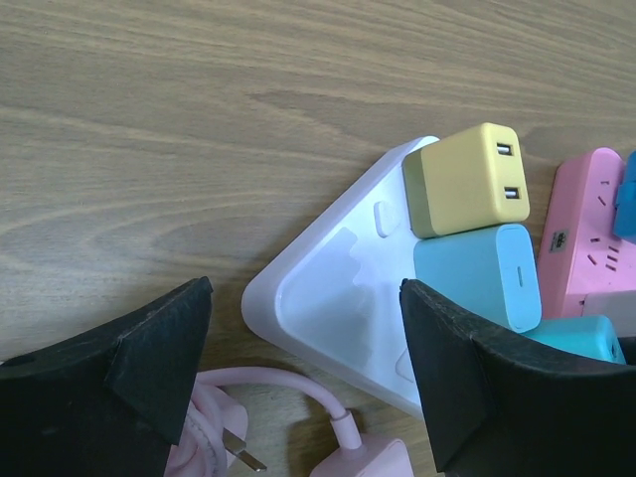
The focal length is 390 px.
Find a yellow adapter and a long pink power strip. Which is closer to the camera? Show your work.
Yellow adapter: at (464, 179), depth ~ 15.6 cm
Long pink power strip: at (583, 258), depth ~ 23.6 cm
Compare the depths: 15.6 < 23.6
Closer: yellow adapter
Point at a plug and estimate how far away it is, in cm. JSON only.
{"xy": [381, 457], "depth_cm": 16.9}
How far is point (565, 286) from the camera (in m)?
0.231
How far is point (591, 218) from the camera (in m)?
0.244
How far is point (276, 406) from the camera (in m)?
0.185
